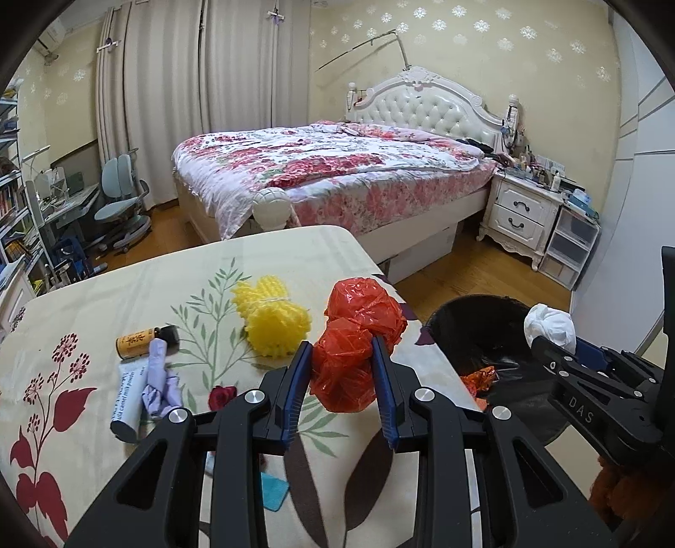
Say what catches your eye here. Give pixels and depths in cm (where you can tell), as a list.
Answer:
- dark red scrap (222, 395): 16.1 cm
- lilac scrap (163, 377): 16.6 cm
- flowered tablecloth (84, 312)
- yellow foam net (272, 323)
- bed (335, 177): 73.0 cm
- teal packet (273, 491): 12.2 cm

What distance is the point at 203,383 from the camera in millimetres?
186

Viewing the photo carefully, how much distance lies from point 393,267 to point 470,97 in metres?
1.708

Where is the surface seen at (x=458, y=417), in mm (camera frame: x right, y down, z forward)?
(35, 40, 63)

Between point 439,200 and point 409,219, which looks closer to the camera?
point 409,219

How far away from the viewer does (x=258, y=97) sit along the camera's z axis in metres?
2.266

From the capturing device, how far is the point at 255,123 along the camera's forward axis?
96.00 inches

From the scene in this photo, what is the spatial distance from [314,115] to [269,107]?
2.171 feet

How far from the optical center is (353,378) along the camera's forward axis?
0.352ft

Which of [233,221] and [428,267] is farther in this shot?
[428,267]

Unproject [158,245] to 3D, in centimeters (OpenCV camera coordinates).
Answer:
(-142.0, -29.4, 166.7)

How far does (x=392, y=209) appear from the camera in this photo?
35.92 inches

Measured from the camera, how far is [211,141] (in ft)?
4.957

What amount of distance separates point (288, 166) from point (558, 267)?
1.809 m

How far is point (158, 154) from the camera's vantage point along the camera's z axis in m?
1.907

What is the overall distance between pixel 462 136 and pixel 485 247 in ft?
3.217

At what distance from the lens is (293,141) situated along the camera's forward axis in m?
1.236

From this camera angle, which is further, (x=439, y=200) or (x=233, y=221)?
(x=439, y=200)
